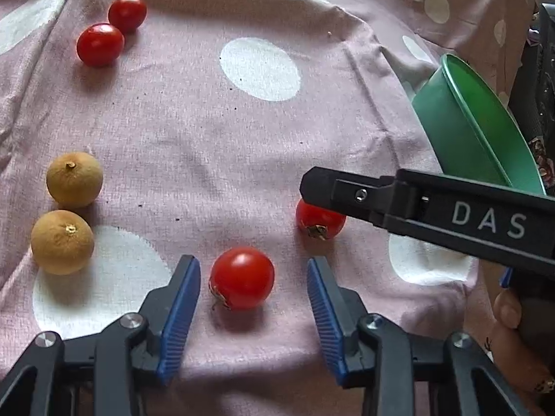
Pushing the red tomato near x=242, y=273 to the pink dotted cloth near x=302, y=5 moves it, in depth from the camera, farther
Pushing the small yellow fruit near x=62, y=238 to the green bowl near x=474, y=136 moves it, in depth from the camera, farther
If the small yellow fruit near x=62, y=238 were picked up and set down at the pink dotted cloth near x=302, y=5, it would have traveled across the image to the right.
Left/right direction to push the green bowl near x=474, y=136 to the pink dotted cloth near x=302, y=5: left.
